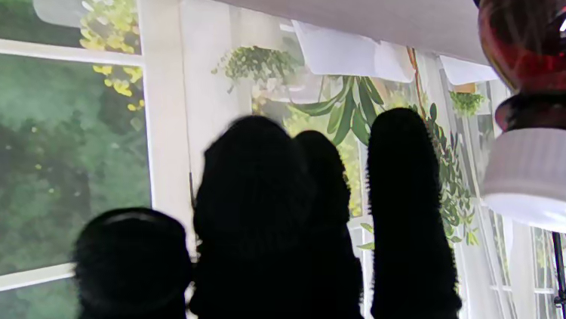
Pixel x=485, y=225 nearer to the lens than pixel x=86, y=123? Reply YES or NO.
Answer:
NO.
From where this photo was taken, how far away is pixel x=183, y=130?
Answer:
It's 0.48 meters away.
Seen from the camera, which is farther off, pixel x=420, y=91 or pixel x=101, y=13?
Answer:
I'd go with pixel x=420, y=91.
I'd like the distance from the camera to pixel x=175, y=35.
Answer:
0.48 meters, roughly.
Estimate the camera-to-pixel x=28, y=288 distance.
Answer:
0.38 meters from the camera.
